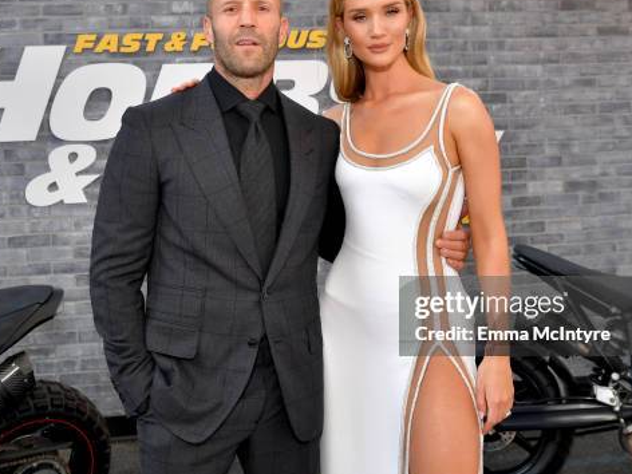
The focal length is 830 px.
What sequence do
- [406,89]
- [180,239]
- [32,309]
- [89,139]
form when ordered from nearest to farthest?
1. [180,239]
2. [406,89]
3. [32,309]
4. [89,139]

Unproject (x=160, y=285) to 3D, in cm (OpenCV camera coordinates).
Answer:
(-39, 12, 207)

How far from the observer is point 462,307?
7.48ft

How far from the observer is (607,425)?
342cm

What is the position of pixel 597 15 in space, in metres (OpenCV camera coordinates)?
(1.67, -1.31, 4.87)

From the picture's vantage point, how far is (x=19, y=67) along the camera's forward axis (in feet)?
14.3

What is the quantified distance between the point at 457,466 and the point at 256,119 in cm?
105

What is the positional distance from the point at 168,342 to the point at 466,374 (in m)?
0.80

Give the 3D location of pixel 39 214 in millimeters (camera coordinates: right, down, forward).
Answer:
(-1489, -120, 4492)

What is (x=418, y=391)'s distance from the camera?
2.24 m

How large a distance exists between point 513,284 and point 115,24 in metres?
2.72

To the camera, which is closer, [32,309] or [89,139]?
[32,309]

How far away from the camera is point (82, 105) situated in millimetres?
4423

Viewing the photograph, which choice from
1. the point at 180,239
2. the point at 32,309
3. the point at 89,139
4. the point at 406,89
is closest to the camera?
the point at 180,239

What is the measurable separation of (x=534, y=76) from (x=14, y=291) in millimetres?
3146

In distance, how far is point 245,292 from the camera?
2055mm

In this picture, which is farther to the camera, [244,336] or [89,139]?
[89,139]

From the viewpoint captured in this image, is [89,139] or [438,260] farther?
[89,139]

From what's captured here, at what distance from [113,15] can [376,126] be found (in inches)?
100

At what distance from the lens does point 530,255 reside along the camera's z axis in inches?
141

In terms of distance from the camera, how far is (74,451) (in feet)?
11.4

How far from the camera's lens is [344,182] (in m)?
2.31

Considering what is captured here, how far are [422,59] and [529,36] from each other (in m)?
2.65
